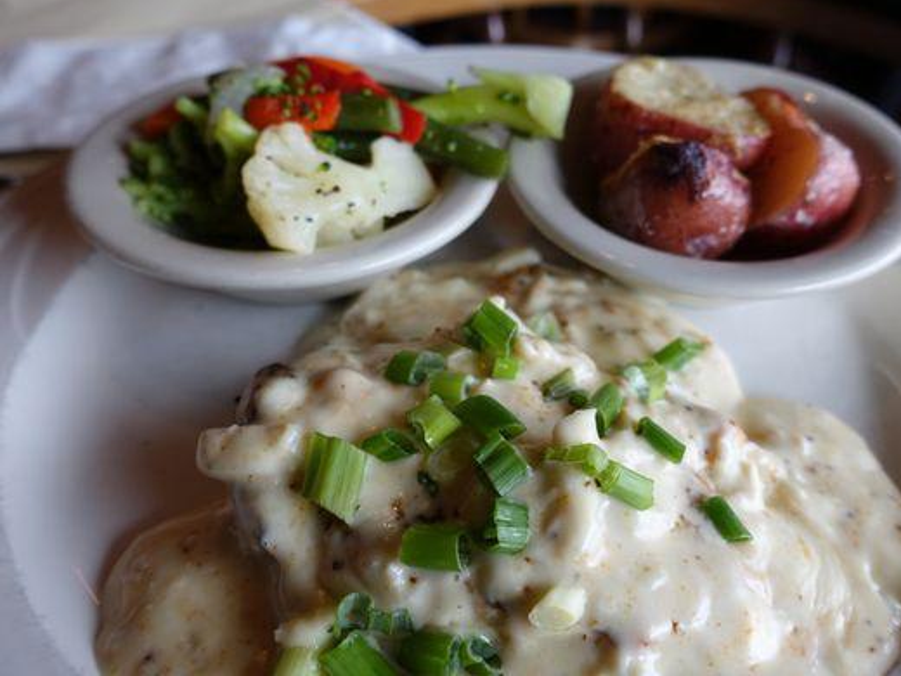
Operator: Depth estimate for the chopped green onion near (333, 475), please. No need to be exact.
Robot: The chopped green onion near (333, 475) is at a depth of 12 inches.
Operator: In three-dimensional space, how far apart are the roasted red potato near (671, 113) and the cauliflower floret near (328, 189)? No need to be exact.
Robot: Measured point to point, the roasted red potato near (671, 113) and the cauliflower floret near (328, 189) are 4 inches apart.
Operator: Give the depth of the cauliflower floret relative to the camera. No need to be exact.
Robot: From the lens, the cauliflower floret is about 15 inches away.
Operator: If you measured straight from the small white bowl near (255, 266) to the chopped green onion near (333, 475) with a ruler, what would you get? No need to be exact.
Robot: As the crow flies, the small white bowl near (255, 266) to the chopped green onion near (333, 475) is 3 inches.
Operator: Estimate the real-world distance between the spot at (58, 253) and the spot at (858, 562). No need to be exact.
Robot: The vector from the spot at (58, 253) to the spot at (858, 562) has a length of 9 inches.
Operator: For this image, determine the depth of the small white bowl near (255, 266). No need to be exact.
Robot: The small white bowl near (255, 266) appears at a camera distance of 14 inches.
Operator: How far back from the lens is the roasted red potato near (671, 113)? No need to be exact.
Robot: The distance from the camera to the roasted red potato near (671, 113) is 16 inches.
